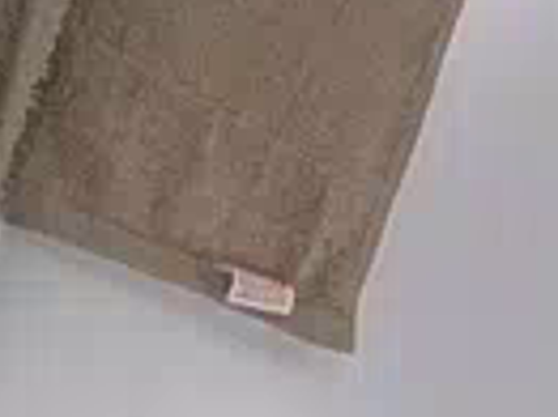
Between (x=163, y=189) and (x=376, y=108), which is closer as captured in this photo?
(x=163, y=189)

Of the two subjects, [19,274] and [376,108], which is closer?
[19,274]

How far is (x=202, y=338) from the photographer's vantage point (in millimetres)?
360

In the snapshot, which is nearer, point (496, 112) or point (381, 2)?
point (381, 2)

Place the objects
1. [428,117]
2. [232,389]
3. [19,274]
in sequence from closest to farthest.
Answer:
[19,274], [232,389], [428,117]

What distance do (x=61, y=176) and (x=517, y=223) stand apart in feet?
0.763

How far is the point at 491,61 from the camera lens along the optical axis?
43.4cm

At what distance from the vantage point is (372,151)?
38.9cm

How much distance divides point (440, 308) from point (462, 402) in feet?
0.160

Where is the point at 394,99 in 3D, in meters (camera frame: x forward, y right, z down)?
(0.393, 0.049, -0.046)

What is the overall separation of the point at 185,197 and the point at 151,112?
34 mm

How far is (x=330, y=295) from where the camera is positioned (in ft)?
1.256

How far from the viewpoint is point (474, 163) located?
433 mm

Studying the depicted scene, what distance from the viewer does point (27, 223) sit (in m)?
0.316

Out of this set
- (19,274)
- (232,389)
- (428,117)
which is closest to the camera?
(19,274)

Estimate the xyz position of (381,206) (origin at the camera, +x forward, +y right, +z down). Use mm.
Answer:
(395, 44, -1)

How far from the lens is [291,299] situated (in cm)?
37.3

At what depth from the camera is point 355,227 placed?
38.8cm

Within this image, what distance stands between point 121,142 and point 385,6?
0.129 m

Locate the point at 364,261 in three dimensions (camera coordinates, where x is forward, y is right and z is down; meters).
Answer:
(0.391, 0.036, 0.022)

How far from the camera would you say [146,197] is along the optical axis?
13.24 inches

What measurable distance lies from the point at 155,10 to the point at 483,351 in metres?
0.230

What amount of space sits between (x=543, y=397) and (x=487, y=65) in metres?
0.172
